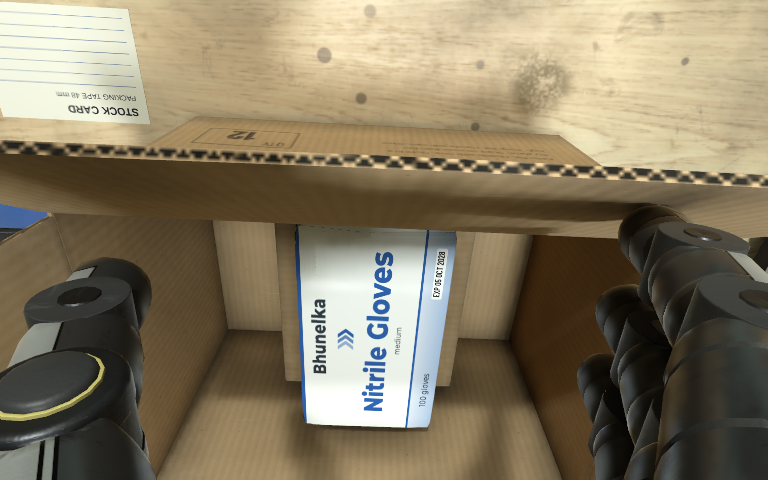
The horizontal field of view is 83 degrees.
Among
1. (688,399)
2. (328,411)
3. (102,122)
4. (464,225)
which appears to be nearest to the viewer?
(688,399)

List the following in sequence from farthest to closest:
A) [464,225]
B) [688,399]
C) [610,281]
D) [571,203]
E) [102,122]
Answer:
[102,122]
[610,281]
[464,225]
[571,203]
[688,399]

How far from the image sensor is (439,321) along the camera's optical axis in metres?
0.357

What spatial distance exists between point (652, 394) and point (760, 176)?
2.55 inches

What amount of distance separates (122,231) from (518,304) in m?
0.437

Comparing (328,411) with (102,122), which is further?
(102,122)

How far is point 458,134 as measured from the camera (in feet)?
1.427

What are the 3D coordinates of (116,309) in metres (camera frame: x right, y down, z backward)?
(-0.075, 0.019, -0.122)

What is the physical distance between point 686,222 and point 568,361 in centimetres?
31.4

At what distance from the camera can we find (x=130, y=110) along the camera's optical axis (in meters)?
0.444

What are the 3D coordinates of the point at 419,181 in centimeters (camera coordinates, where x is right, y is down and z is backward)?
(1.0, -1.7, -12.5)

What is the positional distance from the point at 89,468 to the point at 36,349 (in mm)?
45

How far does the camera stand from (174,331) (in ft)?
1.347

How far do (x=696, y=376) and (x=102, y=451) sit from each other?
0.328ft

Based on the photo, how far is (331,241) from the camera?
32.2 centimetres

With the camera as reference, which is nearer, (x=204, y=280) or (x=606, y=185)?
(x=606, y=185)

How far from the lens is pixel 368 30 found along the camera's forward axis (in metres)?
0.411

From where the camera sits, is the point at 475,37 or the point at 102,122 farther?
the point at 102,122

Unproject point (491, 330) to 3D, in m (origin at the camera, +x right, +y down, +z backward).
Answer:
(0.141, 0.119, -0.574)

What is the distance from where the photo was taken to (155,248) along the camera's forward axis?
36.9cm

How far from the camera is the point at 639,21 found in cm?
40.8

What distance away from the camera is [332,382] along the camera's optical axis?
388 mm

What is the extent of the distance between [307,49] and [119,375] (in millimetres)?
388
